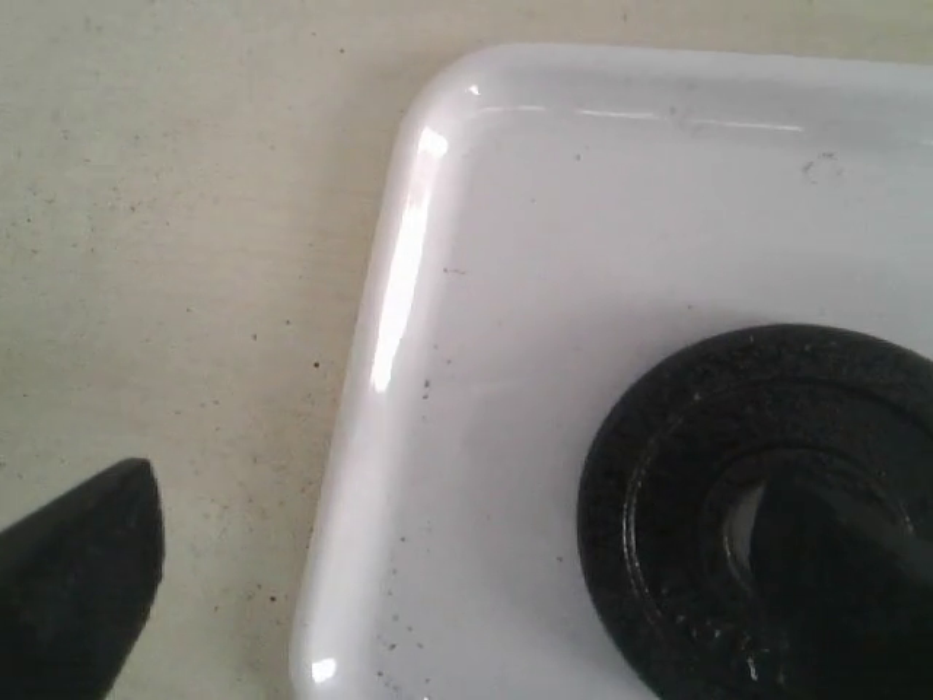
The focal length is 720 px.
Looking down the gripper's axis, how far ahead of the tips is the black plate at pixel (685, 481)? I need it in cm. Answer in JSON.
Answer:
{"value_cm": 3.2}
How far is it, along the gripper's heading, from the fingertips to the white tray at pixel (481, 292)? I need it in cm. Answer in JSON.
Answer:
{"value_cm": 7.7}
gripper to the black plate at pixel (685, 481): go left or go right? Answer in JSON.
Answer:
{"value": "right"}
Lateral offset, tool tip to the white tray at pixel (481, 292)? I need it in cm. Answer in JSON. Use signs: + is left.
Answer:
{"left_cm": -0.6}
